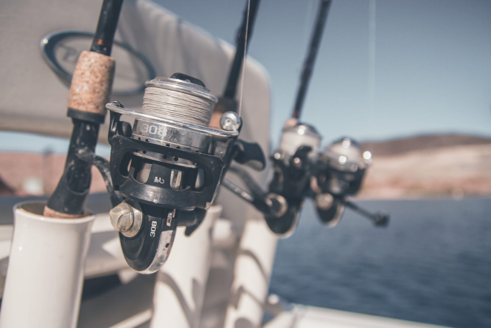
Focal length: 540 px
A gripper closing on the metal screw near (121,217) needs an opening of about 1.8 centimetres.
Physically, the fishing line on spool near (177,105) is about 4.2 centimetres in length.
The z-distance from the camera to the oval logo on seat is 52.2 centimetres.
